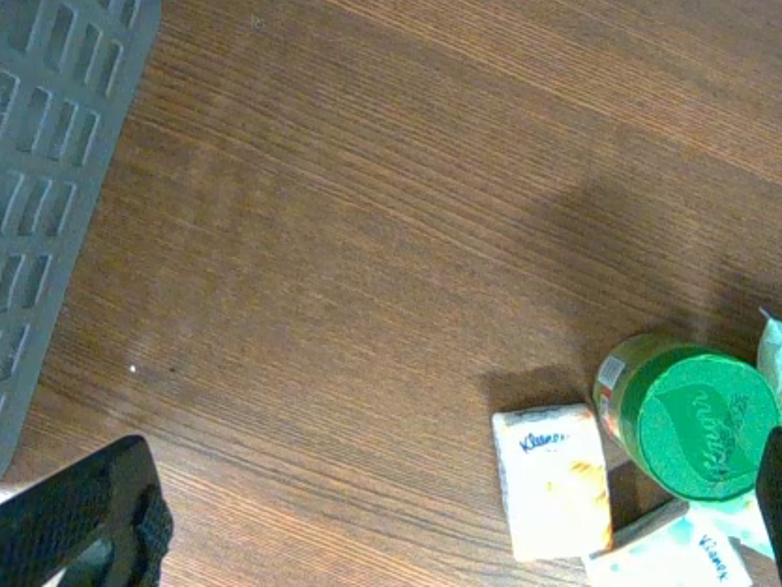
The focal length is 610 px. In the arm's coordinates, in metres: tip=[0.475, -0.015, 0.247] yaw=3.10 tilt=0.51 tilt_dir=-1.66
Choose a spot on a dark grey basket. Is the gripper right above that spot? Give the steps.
Dark grey basket: pixel (14, 6)
Spot straight below the gripper: (449, 335)
Gap right in the picture ≈ -0.166 m
Gap up in the picture ≈ 0.132 m
Picture right, in the arm's axes = (cos(yaw), sin(yaw)) = (cos(3.10), sin(3.10)) = (-0.999, 0.042)
Picture up, in the arm's axes = (-sin(yaw), cos(yaw)) = (-0.042, -0.999)
Move = gap right × picture right + gap up × picture up = -0.166 × (-0.999, 0.042) + 0.132 × (-0.042, -0.999) = (0.160, -0.139) m
Goal = tip + move = (0.475, -0.015) + (0.160, -0.139) = (0.635, -0.154) m
Length of the move = √(0.160² + (-0.139)²) = 0.212 m
Lined up (within 0.02 m)? 0.212 ≥ 0.02, so no
